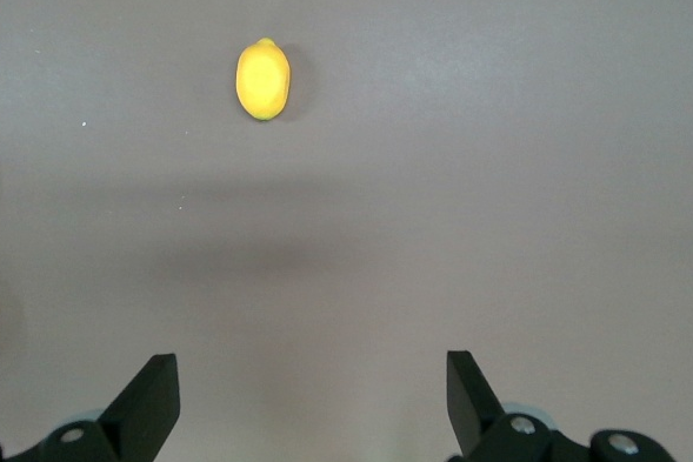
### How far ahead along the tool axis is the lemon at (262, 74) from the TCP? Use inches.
Approx. 13.9 in

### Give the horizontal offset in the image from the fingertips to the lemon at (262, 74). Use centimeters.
Left: 7.3 cm

